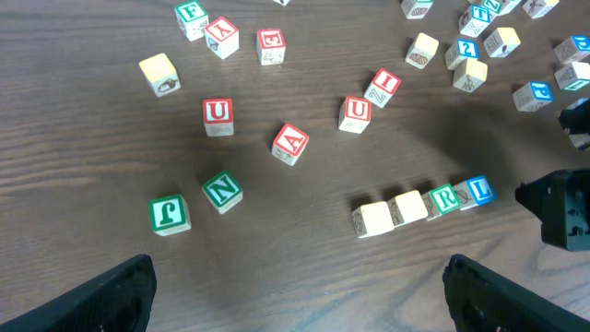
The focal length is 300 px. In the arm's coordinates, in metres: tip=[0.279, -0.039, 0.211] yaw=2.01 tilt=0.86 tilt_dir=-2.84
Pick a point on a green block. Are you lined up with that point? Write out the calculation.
Green block: pixel (222, 188)
Going straight down, the gripper lands at: (259, 284)
Gap right in the picture ≈ -0.042 m
Gap up in the picture ≈ 0.085 m
Picture right, in the arm's axes = (cos(yaw), sin(yaw)) = (cos(2.01), sin(2.01)) = (-0.425, 0.905)
Picture up, in the arm's axes = (-sin(yaw), cos(yaw)) = (-0.905, -0.425)
Move = gap right * picture right + gap up * picture up = -0.042 * (-0.425, 0.905) + 0.085 * (-0.905, -0.425) = (-0.059, -0.074) m
Goal = tip + move = (0.279, -0.039) + (-0.059, -0.074) = (0.220, -0.113) m
Length of the move = sqrt((-0.059)^2 + (-0.074)^2) = 0.095 m
Lined up (within 0.02 m)? 0.095 >= 0.02, so no
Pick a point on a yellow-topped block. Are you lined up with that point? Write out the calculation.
Yellow-topped block: pixel (157, 65)
Going straight down, the gripper lands at: (259, 284)
Gap right in the picture ≈ -0.126 m
Gap up in the picture ≈ 0.218 m
Picture right, in the arm's axes = (cos(yaw), sin(yaw)) = (cos(2.01), sin(2.01)) = (-0.425, 0.905)
Picture up, in the arm's axes = (-sin(yaw), cos(yaw)) = (-0.905, -0.425)
Move = gap right * picture right + gap up * picture up = -0.126 * (-0.425, 0.905) + 0.218 * (-0.905, -0.425) = (-0.144, -0.207) m
Goal = tip + move = (0.279, -0.039) + (-0.144, -0.207) = (0.135, -0.246) m
Length of the move = sqrt((-0.144)^2 + (-0.207)^2) = 0.252 m
Lined up (within 0.02 m)? 0.252 >= 0.02, so no
